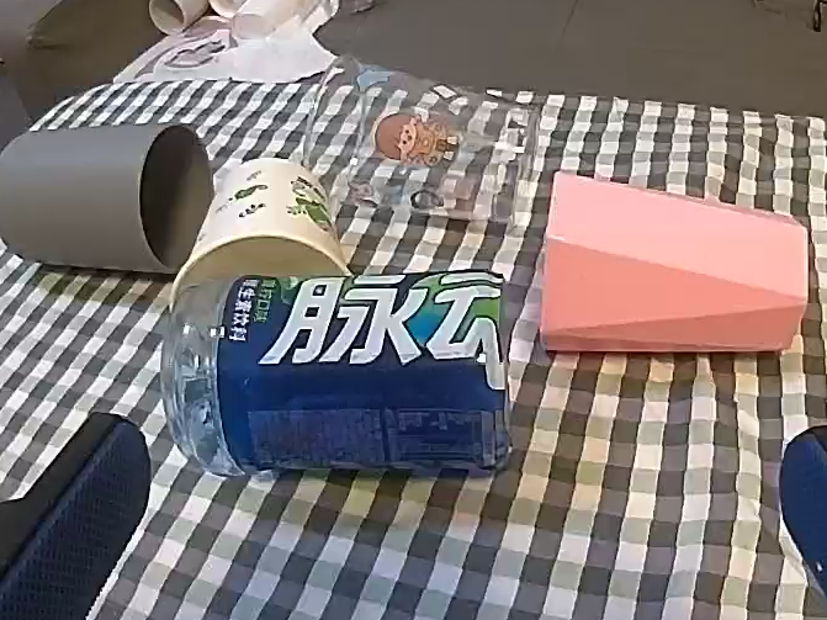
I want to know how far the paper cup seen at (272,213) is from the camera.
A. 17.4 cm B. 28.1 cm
B
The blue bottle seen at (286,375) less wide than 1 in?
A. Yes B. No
B
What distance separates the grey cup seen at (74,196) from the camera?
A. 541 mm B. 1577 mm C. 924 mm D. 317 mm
D
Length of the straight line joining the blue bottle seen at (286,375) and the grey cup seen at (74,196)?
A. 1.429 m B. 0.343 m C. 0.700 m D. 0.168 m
D
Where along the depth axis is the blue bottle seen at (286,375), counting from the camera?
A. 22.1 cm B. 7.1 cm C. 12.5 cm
A
